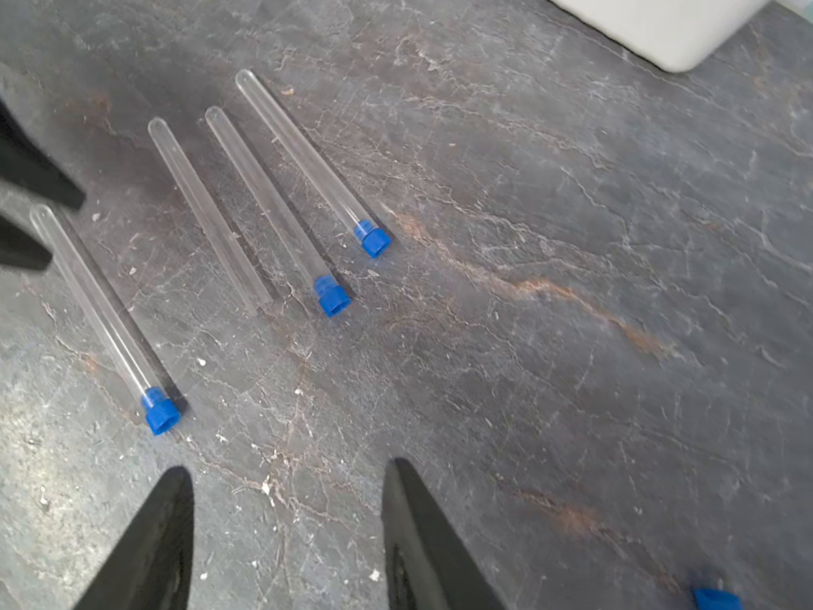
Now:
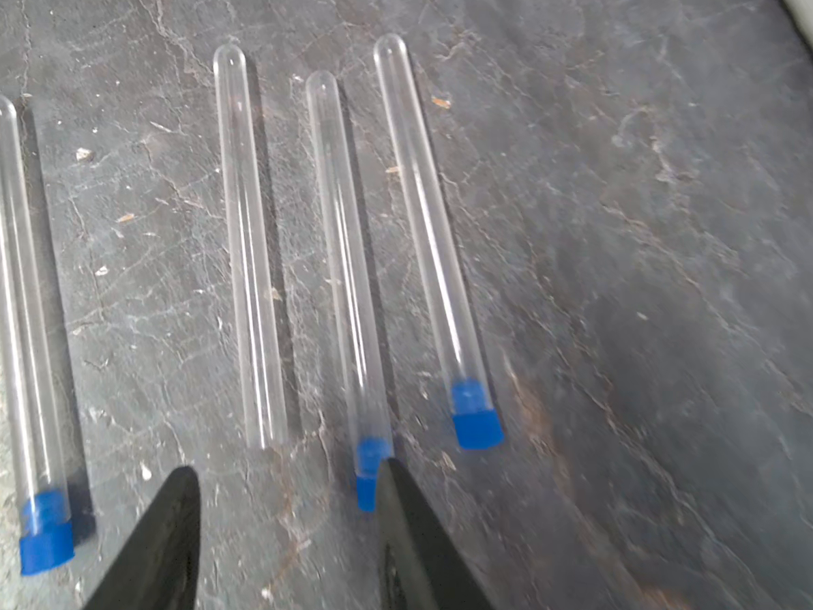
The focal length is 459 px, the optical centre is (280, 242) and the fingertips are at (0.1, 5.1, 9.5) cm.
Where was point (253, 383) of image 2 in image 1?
[243, 286]
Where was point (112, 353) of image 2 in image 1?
[156, 309]
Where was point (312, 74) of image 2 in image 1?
[206, 112]
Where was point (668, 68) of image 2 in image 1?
[410, 10]
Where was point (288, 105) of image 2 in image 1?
[201, 135]
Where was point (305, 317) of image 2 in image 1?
[258, 238]
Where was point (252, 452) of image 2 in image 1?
[258, 322]
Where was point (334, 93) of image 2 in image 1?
[223, 116]
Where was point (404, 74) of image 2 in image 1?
[258, 88]
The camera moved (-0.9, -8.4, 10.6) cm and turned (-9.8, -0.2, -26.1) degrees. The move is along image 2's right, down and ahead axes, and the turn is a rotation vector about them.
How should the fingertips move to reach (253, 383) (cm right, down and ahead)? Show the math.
In image 1: (243, 286)
Lens distortion: small
Without the rotation = (243, 286) rotated by (9.8, 0.2, 26.1) degrees = (247, 190)
Disparity in y = 190 - 383 = -193 px
Pixels from centre = 190 - 242 = -52 px
Depth = (focal length * move down - pixels from centre * move ahead) / disparity = (459 * (-8.4) - (-52) * 10.6) / (-193) = (-3855.6 - (-551.2)) / (-193) = -3304.4 / (-193) = 17.1 cm
Right of the camera ~ -1.0 cm
Down from the camera ~ 4.9 cm
Offset = (right, down, depth) - fingertips = (-1.0, 4.9, 17.1) - (0.1, 5.1, 9.5) = (-1.1, -0.2, 7.6) cm
Is that point where the fingertips would close? no
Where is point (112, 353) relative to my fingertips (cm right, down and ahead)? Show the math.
In image 1: (156, 309)
Lens distortion: small
Without the rotation = (156, 309) rotated by (9.8, 0.2, 26.1) degrees = (158, 172)
Disparity in y = 172 - 353 = -181 px
Pixels from centre = 172 - 242 = -70 px
Depth = (focal length * move down - pixels from centre * move ahead) / disparity = (459 * (-8.4) - (-70) * 10.6) / (-181) = (-3855.6 - (-742)) / (-181) = -3113.6 / (-181) = 17.2 cm
Right of the camera ~ -6.3 cm
Down from the camera ~ 3.9 cm
Offset = (right, down, depth) - fingertips = (-6.3, 3.9, 17.2) - (0.1, 5.1, 9.5) = (-6.4, -1.2, 7.7) cm
Is that point where the fingertips would close? no
